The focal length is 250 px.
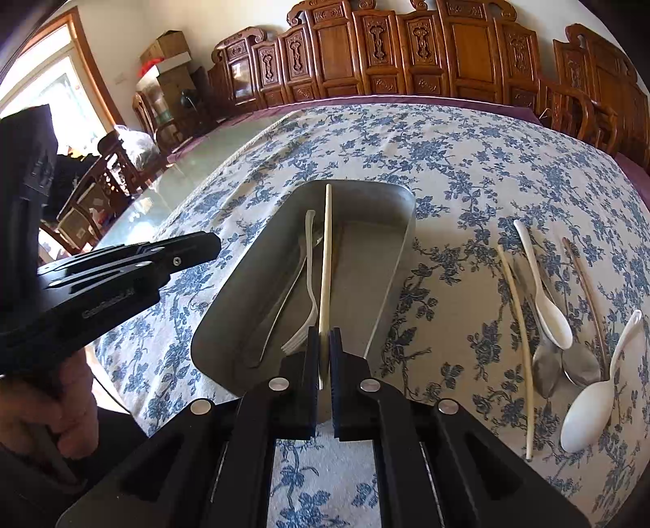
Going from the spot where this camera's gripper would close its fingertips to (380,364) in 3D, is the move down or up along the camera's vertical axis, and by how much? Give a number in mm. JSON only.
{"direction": "down", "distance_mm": 30}

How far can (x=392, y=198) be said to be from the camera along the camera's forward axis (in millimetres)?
221

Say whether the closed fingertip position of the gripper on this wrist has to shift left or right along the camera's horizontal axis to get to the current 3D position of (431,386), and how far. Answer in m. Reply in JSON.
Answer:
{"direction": "right", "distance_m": 0.075}

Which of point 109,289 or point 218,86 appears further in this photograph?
point 218,86

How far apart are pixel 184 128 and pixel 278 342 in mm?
1828

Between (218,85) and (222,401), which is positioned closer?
(222,401)

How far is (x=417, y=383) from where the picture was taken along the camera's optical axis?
0.515 ft

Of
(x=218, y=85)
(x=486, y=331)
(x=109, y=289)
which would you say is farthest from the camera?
(x=218, y=85)

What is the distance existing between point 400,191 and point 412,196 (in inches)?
0.63

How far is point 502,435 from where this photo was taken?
0.368 ft

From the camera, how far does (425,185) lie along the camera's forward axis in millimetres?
285

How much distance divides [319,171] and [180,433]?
373 millimetres

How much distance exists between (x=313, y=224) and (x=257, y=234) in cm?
8.1

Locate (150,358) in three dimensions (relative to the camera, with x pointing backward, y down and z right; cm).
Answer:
(-22.3, 9.6, -19.7)

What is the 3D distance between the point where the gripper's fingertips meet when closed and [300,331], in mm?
77

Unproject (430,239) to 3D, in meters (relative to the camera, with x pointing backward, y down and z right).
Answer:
(-0.232, -0.035, 0.106)

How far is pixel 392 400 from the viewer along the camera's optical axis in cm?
7.1

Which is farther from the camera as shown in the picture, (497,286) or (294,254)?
(294,254)

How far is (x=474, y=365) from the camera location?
0.150m

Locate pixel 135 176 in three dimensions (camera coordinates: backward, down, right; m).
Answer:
(-1.079, -0.576, -1.102)

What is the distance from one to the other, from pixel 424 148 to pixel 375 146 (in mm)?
83

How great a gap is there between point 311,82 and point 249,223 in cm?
128.4

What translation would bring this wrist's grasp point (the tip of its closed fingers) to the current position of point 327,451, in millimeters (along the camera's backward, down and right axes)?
(-12, 86, 1)

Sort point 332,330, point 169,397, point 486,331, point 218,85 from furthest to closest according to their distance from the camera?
point 218,85, point 169,397, point 486,331, point 332,330

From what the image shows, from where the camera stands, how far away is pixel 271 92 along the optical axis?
124.8 cm

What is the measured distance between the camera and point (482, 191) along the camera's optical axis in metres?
0.256

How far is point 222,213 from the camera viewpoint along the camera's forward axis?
1.161 ft
